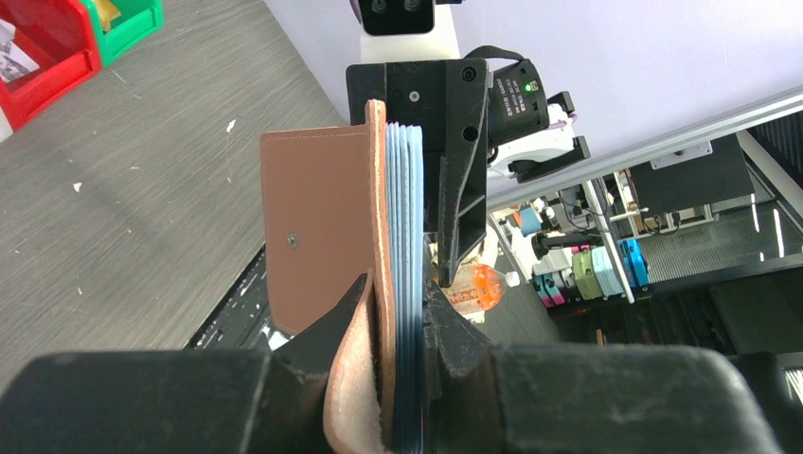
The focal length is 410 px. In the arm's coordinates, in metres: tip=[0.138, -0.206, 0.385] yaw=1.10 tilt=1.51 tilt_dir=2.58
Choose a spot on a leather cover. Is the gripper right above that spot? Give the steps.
Leather cover: at (325, 203)
Spot straight below the gripper: (25, 399)
Offset right in the picture: about -0.022 m, ignoring height (the point only appears right of the landing spot because of the viewpoint)
Offset up in the picture: about 0.029 m
Picture right, in the arm's axes = (cos(yaw), sin(yaw)) = (cos(1.10), sin(1.10)) = (0.454, 0.891)
Picture up, in the arm's axes = (-sin(yaw), cos(yaw)) = (-0.891, 0.454)
Move = offset right * picture right + offset up * picture up = -0.022 * (0.454, 0.891) + 0.029 * (-0.891, 0.454) = (-0.036, -0.006) m
Goal = tip + move = (0.138, -0.206) + (-0.036, -0.006) = (0.102, -0.212) m
Length of the move = sqrt((-0.036)^2 + (-0.006)^2) = 0.036 m
Lined up (within 0.02 m)? 0.036 >= 0.02, so no
